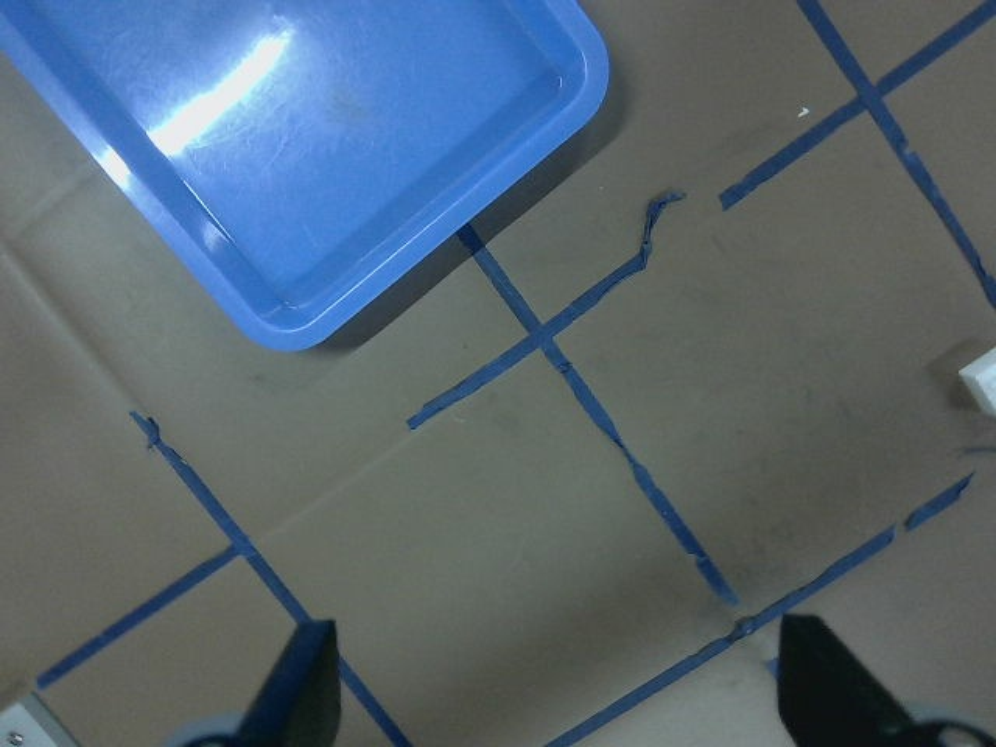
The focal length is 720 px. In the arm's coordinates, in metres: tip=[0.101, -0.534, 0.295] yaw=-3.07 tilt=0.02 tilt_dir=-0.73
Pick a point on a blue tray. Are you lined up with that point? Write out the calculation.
Blue tray: pixel (302, 143)
Spot straight below the gripper: (527, 418)
Error right in the picture ≈ -0.135 m
Error up in the picture ≈ 0.171 m
Picture right, in the arm's axes = (cos(yaw), sin(yaw)) = (cos(-3.07), sin(-3.07)) = (-0.997, -0.072)
Picture up, in the arm's axes = (-sin(yaw), cos(yaw)) = (0.072, -0.997)
Move = error right × picture right + error up × picture up = -0.135 × (-0.997, -0.072) + 0.171 × (0.072, -0.997) = (0.147, -0.161) m
Goal = tip + move = (0.101, -0.534) + (0.147, -0.161) = (0.248, -0.695) m
Length of the move = √(0.147² + (-0.161)²) = 0.218 m
Lined up (within 0.02 m)? 0.218 ≥ 0.02, so no
